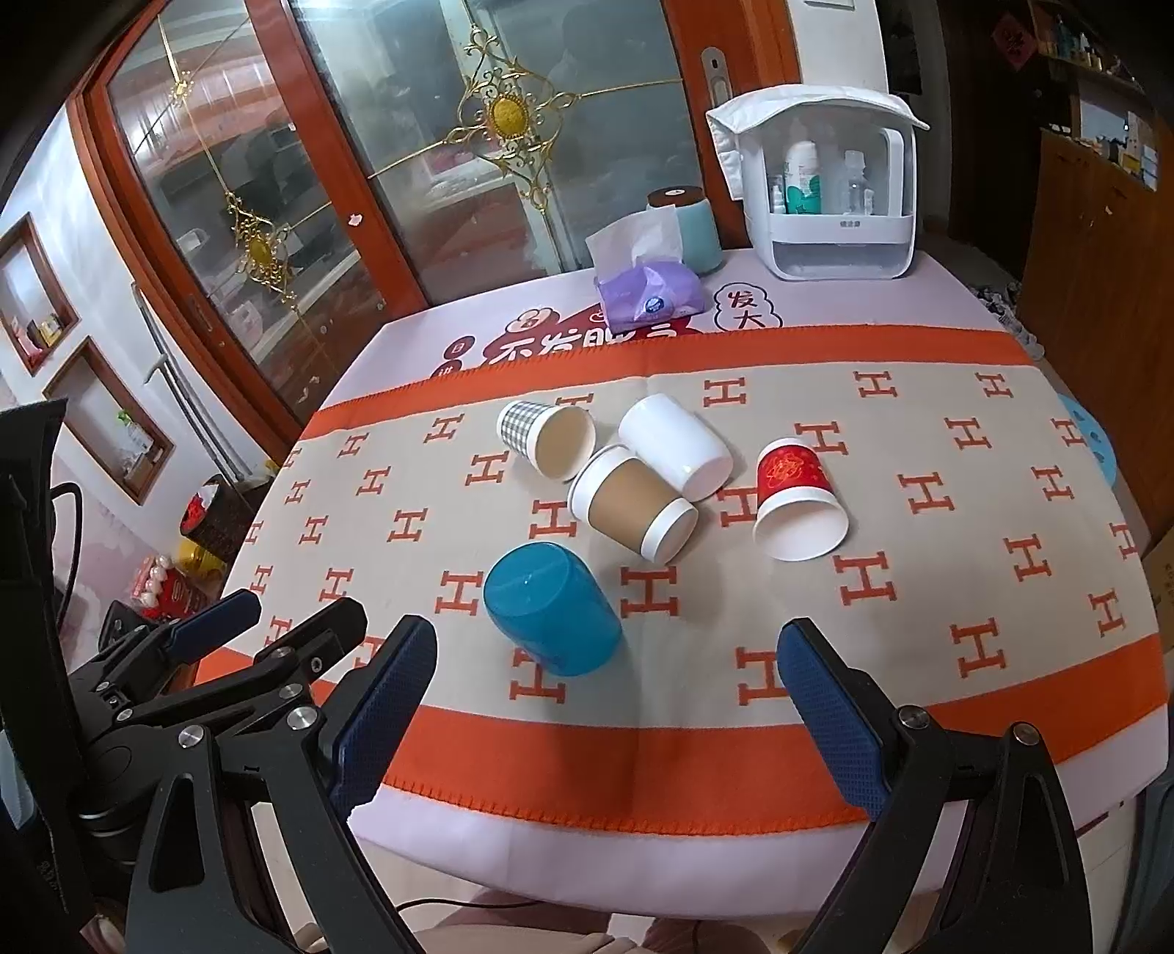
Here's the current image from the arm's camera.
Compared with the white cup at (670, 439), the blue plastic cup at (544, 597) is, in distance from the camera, closer.
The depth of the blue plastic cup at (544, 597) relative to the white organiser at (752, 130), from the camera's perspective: closer.
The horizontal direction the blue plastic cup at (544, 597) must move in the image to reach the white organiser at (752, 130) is right.
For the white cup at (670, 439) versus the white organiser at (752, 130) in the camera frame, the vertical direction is down.
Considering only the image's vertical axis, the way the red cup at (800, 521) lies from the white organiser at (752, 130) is down.
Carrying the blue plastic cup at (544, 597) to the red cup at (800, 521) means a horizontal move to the right in the frame.
